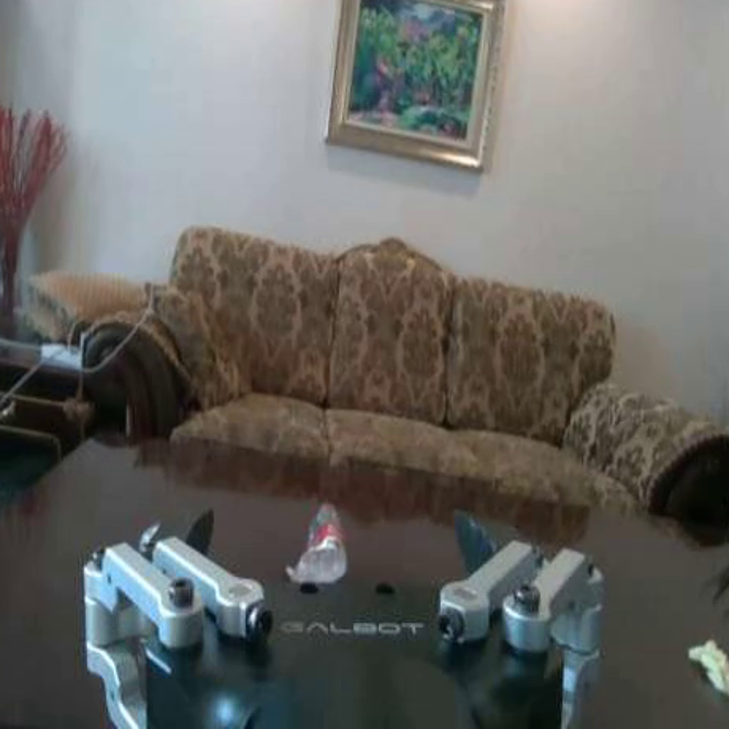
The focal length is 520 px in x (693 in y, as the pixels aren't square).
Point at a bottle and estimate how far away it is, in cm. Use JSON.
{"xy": [322, 563], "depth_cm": 79.0}
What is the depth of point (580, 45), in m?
2.594
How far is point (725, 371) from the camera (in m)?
2.731
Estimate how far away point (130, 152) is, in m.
2.605
